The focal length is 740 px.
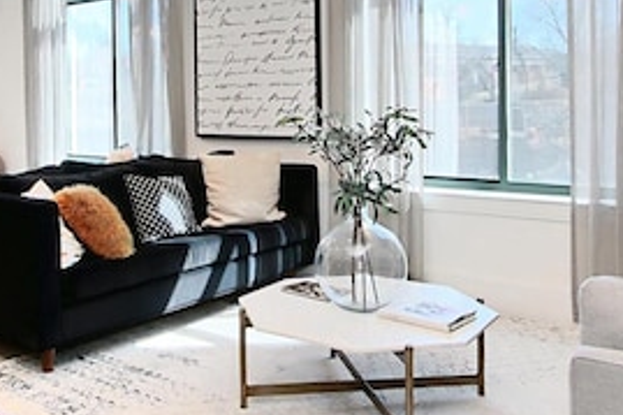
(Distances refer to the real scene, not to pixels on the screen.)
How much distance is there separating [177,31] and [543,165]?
9.58ft

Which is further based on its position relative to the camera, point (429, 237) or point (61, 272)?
point (429, 237)

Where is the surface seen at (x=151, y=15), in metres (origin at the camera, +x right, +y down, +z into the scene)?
(-1.33, -1.59, 5.87)

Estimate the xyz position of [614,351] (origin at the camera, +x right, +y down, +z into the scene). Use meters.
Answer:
(0.67, 0.32, 1.84)

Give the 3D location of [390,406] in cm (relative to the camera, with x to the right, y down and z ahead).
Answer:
(30, 80, 319)

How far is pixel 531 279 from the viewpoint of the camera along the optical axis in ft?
14.9

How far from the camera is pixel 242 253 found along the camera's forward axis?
4466 millimetres

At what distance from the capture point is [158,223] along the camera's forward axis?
444 centimetres

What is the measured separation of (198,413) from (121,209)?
1.77 m

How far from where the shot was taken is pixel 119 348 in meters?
3.79

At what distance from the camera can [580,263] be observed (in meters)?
4.30

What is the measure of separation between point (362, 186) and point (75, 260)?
1.54 meters

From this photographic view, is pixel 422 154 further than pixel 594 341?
Yes

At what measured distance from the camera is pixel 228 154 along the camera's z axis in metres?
5.25

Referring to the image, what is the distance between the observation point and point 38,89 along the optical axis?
6812 mm

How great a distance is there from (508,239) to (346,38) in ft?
5.33

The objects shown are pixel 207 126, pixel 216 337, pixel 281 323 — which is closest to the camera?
pixel 281 323

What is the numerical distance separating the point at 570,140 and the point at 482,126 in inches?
23.2

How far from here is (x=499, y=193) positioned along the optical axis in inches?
184

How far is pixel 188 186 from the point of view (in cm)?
499

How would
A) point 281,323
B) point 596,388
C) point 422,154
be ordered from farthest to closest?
point 422,154, point 281,323, point 596,388

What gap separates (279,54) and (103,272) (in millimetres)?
2332

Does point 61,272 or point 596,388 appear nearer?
point 596,388
